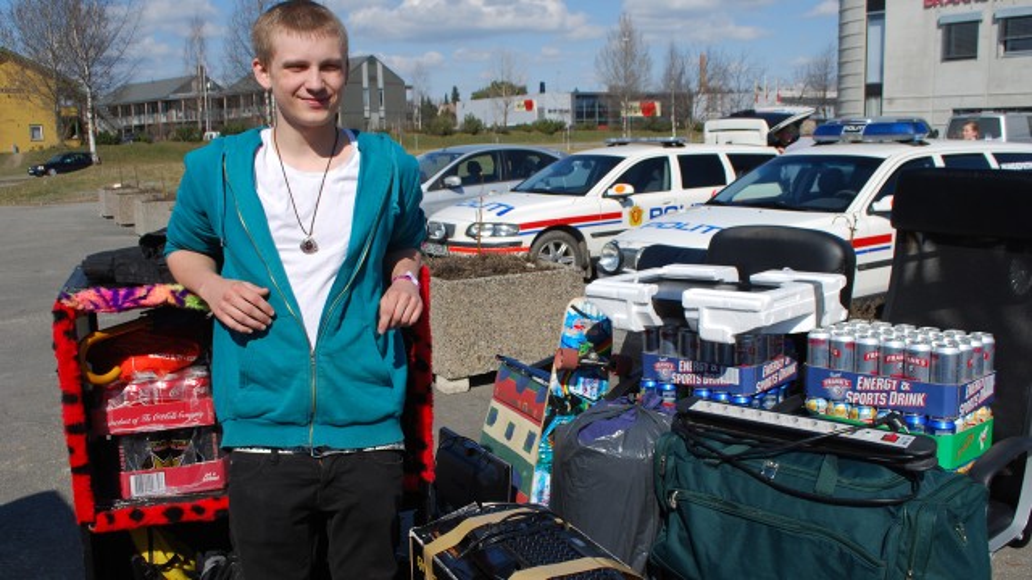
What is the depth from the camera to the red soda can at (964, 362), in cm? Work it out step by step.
Edge pixels: (964, 335), (966, 382)
Physical size across the view ≈ 17.9 cm
Apparent size = sqrt((966 - 964)^2 + (382 - 335)^2) = 47 px
Focal length ≈ 940 px
Depth = focal length * physical size / apparent size = 940 * 17.9 / 47 = 358.0 cm
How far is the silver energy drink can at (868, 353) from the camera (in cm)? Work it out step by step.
Edge pixels: (867, 336), (867, 375)
Physical size across the view ≈ 14.8 cm
Apparent size = 375 - 336 = 39 px
Depth = focal length * physical size / apparent size = 940 * 14.8 / 39 = 356.7 cm
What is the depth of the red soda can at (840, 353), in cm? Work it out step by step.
Edge pixels: (844, 332), (842, 371)
Physical size across the view ≈ 15.1 cm
Apparent size = sqrt((844 - 842)^2 + (371 - 332)^2) = 39 px
Depth = focal length * physical size / apparent size = 940 * 15.1 / 39 = 363.9 cm
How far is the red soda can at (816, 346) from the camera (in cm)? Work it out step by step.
Edge pixels: (819, 328), (817, 367)
Physical size across the view ≈ 15.4 cm
Apparent size = sqrt((819 - 817)^2 + (367 - 328)^2) = 39 px
Depth = focal length * physical size / apparent size = 940 * 15.4 / 39 = 371.2 cm
